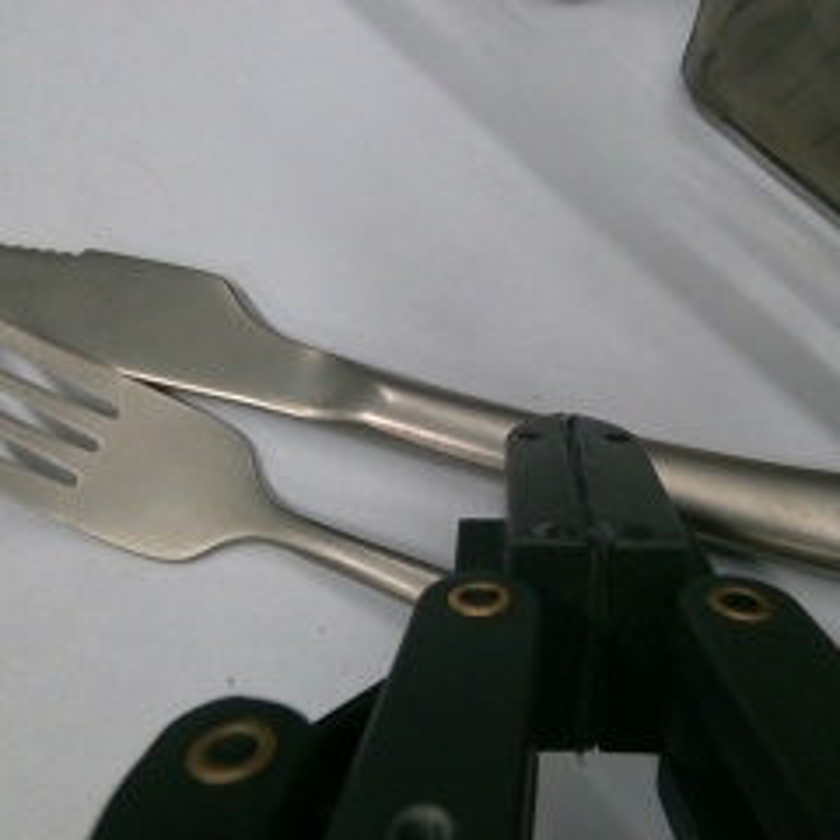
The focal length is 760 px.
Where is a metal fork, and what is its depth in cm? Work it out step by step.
Pixel: (141, 474)
Endpoints: (67, 524), (132, 380)
Size in the image = √((132 − 67)² + (524 − 380)²) = 158 px
Physical size ≈ 2.3 cm
Depth = focal length × physical size / size in the image = 760 × 2.3 / 158 = 11.1 cm
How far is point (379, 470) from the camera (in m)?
0.114
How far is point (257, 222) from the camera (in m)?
0.130
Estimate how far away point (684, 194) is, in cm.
13.1
